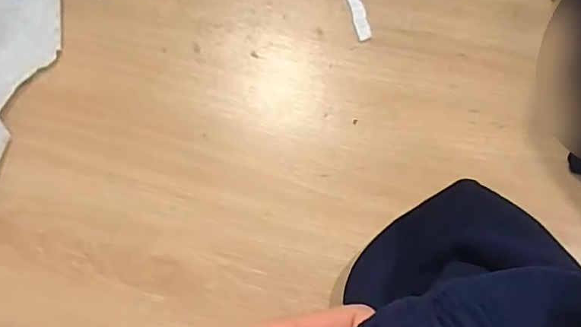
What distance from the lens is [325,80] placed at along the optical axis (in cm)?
50.8

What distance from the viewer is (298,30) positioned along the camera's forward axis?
54.6cm

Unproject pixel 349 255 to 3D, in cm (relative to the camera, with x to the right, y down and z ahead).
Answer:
(4.7, 7.2, 41.5)

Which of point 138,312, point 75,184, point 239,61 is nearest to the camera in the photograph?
point 138,312

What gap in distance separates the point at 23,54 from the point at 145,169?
19.1cm

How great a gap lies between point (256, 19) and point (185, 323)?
0.31m

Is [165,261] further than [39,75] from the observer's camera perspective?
No

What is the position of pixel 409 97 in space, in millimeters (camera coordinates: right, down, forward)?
(111, -61, 488)

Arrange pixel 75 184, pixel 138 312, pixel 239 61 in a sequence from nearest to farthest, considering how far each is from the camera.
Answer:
1. pixel 138 312
2. pixel 75 184
3. pixel 239 61

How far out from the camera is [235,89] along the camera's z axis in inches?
20.16

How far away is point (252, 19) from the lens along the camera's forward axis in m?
0.56

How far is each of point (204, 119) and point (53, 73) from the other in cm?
15.5

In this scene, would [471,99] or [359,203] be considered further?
[471,99]

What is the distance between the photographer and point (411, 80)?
0.50 meters

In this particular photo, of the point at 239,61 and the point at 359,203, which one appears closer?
the point at 359,203

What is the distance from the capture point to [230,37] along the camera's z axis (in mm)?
547

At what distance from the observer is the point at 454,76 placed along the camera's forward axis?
496mm

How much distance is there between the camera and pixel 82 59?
0.54 m

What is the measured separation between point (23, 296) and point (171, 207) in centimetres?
12.3

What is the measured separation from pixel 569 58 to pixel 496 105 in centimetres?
7.7

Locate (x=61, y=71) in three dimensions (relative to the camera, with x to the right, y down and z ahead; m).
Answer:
(-0.208, -0.083, 0.538)

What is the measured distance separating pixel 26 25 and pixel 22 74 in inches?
2.47

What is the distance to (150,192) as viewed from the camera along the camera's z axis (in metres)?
0.46
